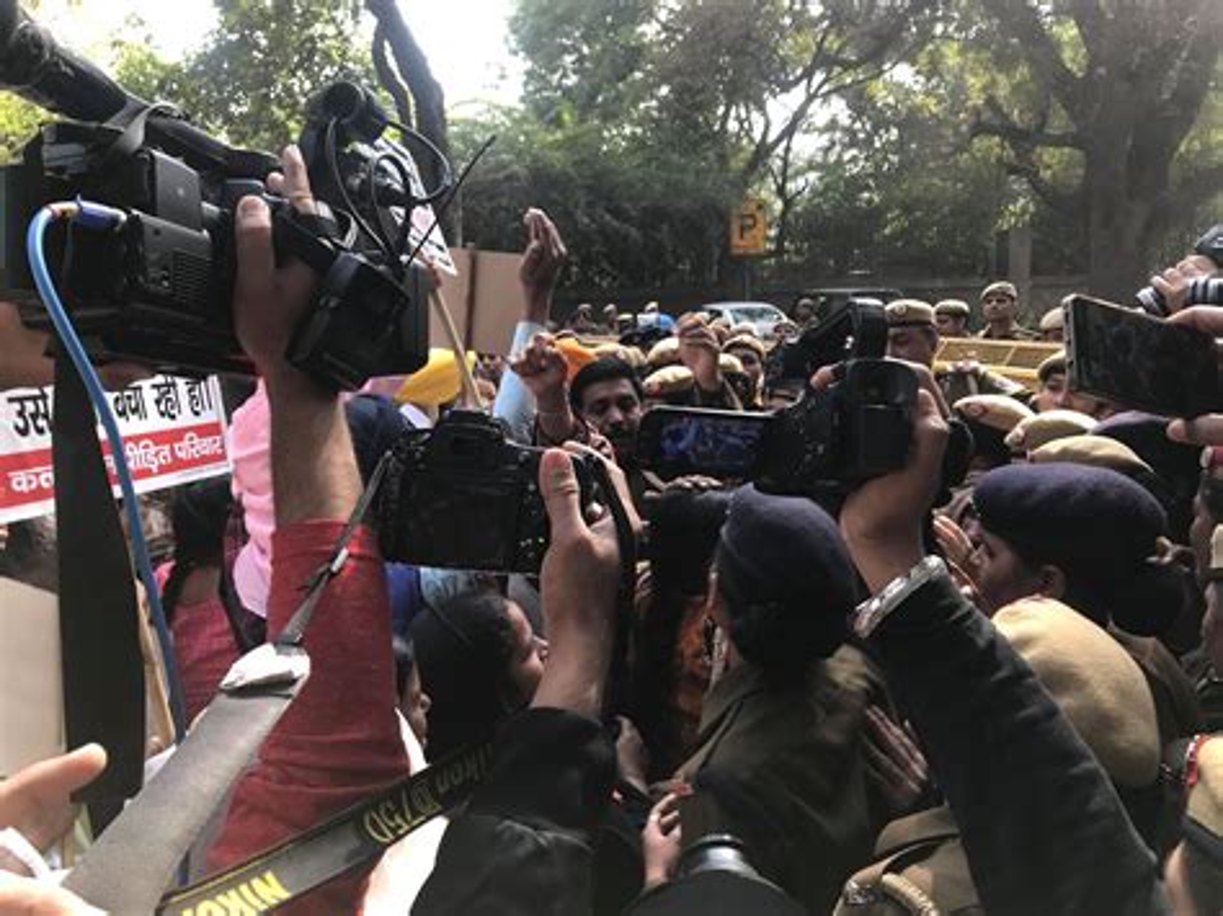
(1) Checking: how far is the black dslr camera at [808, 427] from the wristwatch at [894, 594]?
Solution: Roughly 13.7 cm
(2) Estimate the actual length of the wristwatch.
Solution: Roughly 7.0 cm
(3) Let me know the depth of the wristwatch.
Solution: Roughly 115.5 cm
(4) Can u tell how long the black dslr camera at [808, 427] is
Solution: Roughly 18.9 cm
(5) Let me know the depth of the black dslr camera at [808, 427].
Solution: Roughly 122.9 cm
